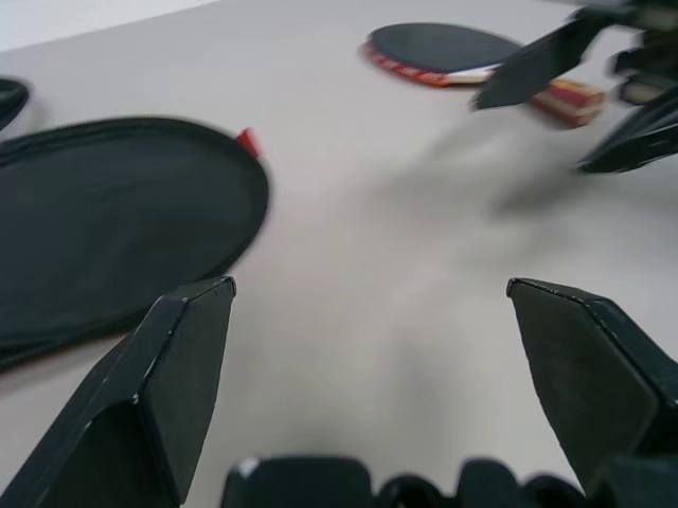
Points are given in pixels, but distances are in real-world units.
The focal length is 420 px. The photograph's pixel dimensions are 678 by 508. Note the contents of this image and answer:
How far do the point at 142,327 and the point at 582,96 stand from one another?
0.33m

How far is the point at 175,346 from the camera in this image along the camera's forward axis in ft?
0.22

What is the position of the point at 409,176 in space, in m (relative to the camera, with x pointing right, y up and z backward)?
(0.045, 0.051, -0.269)

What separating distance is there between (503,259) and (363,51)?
0.32m

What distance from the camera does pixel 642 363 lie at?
0.06 meters

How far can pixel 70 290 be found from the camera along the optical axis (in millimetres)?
196

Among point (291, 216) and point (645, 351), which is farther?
point (291, 216)

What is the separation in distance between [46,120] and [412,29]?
0.38 meters

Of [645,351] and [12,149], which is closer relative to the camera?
[645,351]

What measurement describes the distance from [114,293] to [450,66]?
348 millimetres

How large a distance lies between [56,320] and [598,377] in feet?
0.67

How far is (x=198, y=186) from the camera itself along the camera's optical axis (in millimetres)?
255

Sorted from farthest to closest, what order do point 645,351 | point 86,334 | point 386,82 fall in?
point 386,82
point 86,334
point 645,351

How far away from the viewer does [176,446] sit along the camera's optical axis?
6.5cm

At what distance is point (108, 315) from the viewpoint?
0.605 feet

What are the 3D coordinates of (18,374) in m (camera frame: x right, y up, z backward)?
(-0.129, -0.048, -0.165)

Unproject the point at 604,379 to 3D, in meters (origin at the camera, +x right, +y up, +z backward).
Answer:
(0.044, -0.020, -0.068)

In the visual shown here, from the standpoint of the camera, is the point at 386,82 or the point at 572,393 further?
the point at 386,82

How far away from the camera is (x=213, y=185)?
0.842 ft

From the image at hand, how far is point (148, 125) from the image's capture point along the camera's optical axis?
299 mm

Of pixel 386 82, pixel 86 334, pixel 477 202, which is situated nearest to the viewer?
pixel 86 334

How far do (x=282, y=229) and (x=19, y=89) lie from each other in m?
0.27

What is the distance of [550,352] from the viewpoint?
86 mm
